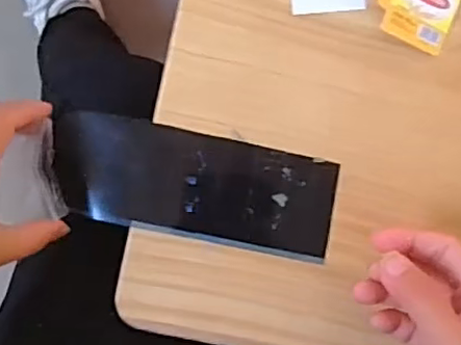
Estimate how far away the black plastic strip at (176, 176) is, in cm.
38.2
